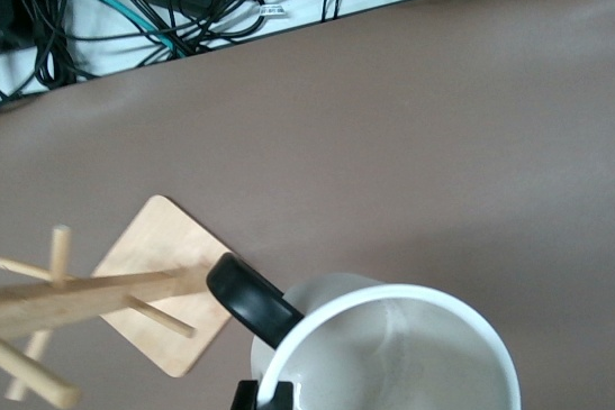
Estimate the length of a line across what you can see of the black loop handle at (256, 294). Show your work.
Actual size: about 1.7 cm
Opposite edges: (236, 318), (267, 281)
Size in the image = sqrt((267 - 236)^2 + (318 - 281)^2) = 48 px
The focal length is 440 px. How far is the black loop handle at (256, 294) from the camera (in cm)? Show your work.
Depth = focal length * actual size / size in the image = 440 * 1.7 / 48 = 15.6 cm
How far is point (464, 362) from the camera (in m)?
0.170
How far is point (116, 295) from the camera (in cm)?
37.2
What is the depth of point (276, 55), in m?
0.514
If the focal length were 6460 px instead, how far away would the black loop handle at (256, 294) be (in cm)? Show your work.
Depth = focal length * actual size / size in the image = 6460 * 1.7 / 48 = 228.8 cm
